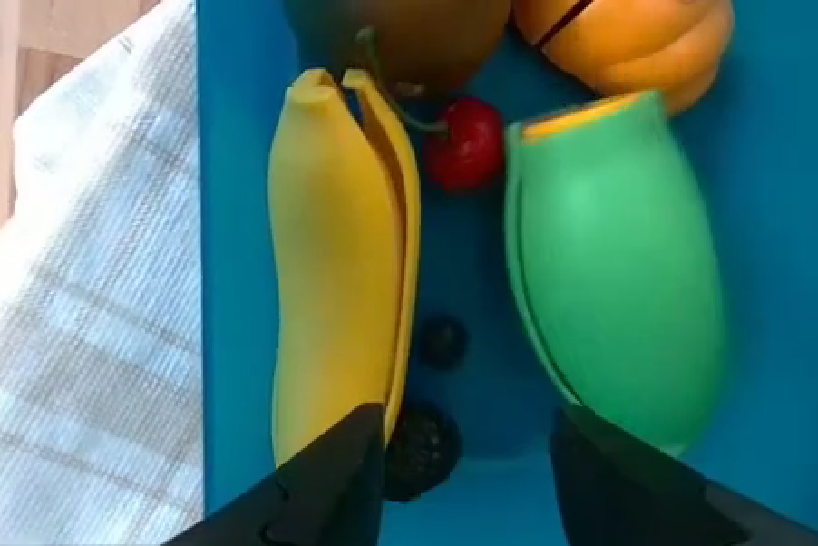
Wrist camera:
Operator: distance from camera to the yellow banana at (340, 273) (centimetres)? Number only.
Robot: 12.6
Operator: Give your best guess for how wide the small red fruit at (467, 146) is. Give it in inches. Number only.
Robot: 0.7
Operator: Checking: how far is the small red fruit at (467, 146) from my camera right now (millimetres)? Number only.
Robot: 140
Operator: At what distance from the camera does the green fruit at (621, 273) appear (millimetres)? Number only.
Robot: 126
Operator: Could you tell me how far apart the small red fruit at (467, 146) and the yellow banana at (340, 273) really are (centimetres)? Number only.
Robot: 4.5
